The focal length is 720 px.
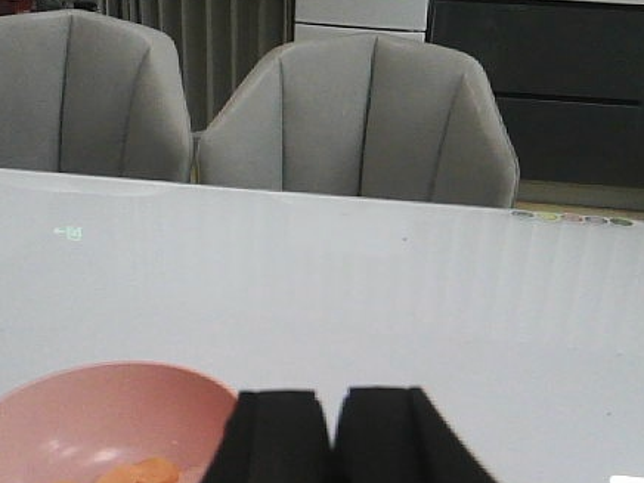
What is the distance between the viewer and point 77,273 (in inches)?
25.09

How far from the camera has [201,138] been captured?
105.9cm

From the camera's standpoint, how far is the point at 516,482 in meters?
0.409

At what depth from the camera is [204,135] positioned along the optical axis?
1.063m

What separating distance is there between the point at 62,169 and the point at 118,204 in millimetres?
423

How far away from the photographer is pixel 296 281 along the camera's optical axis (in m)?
0.646

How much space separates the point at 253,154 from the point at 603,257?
54.8 cm

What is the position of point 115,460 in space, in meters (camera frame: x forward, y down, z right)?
(0.404, 0.122, -0.115)

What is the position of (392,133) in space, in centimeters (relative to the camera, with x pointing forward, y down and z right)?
(110.8, -16.5, 10.7)

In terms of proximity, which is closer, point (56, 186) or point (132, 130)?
point (56, 186)

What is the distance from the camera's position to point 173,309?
1.913 ft

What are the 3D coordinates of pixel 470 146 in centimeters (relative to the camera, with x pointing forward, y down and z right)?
(102.8, -13.4, 21.1)

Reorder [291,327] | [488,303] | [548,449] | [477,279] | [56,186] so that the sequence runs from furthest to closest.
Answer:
[56,186]
[477,279]
[488,303]
[291,327]
[548,449]

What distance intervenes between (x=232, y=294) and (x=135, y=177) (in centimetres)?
55.9

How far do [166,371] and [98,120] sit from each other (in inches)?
32.34

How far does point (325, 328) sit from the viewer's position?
1.857 ft

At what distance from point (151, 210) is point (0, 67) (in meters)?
0.518

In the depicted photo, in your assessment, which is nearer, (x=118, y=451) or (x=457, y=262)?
(x=118, y=451)

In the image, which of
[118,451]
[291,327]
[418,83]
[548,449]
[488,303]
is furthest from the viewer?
[418,83]

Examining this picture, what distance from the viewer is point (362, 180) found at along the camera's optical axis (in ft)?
3.725

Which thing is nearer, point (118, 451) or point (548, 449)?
point (118, 451)

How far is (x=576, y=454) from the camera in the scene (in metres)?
0.435

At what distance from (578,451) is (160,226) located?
0.474 meters
